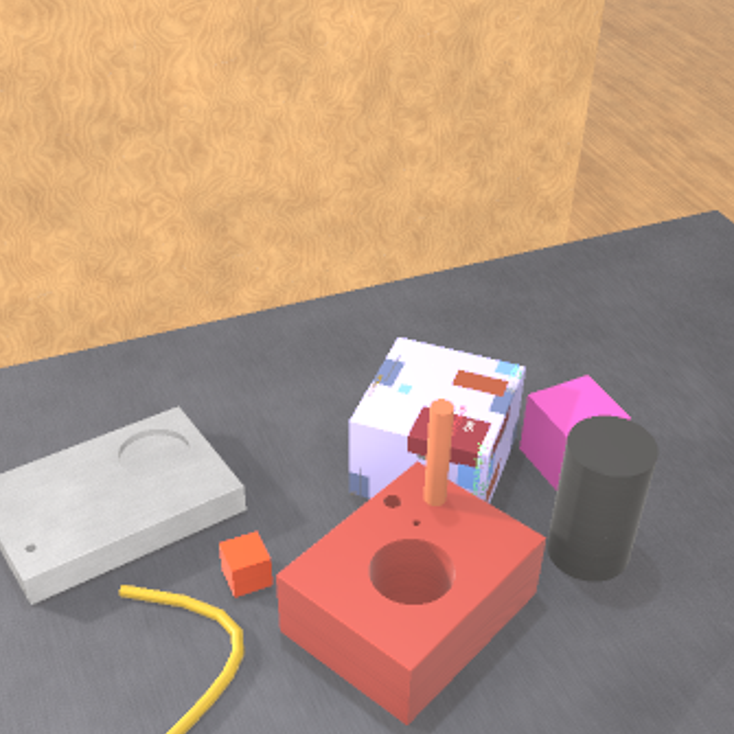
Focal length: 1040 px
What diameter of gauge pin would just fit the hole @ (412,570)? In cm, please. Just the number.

4.3

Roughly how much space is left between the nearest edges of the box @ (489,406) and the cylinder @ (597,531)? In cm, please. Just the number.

3.9

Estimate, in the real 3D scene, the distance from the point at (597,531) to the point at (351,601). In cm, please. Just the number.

13.7

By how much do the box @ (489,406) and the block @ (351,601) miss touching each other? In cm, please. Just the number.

0.4

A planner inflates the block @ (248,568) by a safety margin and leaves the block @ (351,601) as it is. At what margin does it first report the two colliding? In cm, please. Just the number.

2.5

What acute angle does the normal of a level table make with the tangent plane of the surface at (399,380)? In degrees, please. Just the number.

90

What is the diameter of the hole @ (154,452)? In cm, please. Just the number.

4.1

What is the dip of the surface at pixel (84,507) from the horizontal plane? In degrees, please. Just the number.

0

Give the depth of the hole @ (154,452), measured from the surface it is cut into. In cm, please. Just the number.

0.5

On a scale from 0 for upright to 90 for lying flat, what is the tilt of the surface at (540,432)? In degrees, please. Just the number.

0

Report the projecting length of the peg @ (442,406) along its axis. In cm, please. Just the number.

6.3

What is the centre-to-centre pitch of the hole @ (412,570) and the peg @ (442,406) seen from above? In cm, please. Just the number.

5.2

